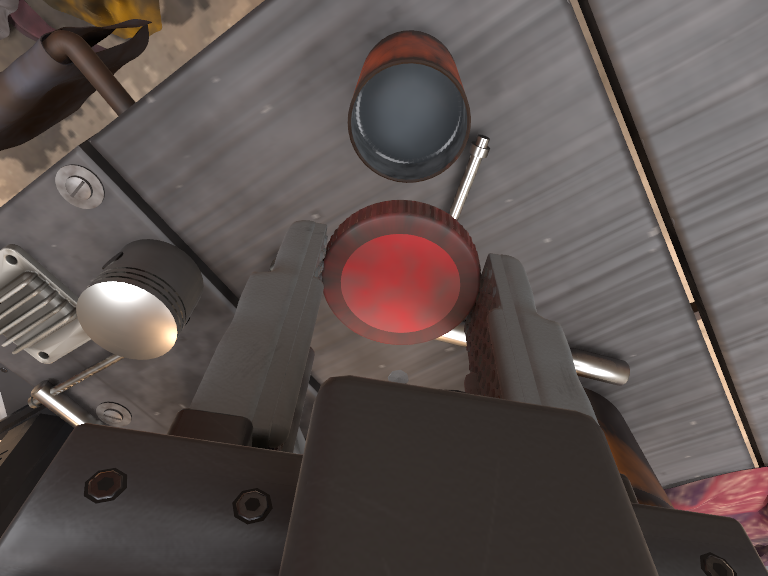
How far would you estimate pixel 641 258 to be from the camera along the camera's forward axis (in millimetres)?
276

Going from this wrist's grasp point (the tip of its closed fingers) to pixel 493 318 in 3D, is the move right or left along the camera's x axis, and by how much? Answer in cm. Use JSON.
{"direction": "right", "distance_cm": 2.2}

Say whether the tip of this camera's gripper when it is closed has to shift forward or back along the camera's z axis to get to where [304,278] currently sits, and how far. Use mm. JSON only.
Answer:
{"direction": "back", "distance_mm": 33}

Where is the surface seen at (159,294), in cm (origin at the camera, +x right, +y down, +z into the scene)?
(-10.8, 0.3, 25.5)

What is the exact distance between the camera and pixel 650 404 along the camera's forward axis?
1.103ft

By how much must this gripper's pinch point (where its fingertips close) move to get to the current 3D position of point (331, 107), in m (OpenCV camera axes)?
(-0.028, -0.078, 0.081)

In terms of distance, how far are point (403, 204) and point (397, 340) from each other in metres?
0.044

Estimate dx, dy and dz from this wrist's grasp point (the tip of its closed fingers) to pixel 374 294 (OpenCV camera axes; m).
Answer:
(-0.008, 0.005, -0.004)

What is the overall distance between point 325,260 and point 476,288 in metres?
0.044

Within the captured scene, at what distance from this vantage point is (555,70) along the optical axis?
226mm

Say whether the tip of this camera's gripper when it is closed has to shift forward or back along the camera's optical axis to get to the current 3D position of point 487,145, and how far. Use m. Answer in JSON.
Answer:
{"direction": "forward", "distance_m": 0.082}

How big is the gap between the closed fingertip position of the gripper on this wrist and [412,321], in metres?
0.014

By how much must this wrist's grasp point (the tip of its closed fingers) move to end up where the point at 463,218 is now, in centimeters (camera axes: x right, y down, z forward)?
(3.6, -3.2, 11.0)

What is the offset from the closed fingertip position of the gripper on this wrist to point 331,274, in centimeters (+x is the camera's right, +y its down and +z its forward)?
(-2.0, -0.1, -0.7)

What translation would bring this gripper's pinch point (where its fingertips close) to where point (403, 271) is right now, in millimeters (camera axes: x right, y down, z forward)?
(1, -2, -9)

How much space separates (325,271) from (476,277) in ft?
0.141

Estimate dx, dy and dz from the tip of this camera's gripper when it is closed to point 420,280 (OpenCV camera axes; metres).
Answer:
(0.006, 0.001, -0.007)

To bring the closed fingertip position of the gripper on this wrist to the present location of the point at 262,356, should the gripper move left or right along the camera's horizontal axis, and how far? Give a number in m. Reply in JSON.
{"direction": "left", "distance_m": 0.028}

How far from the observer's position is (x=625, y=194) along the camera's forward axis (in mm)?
257

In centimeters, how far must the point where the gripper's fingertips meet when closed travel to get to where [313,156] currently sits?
11.8
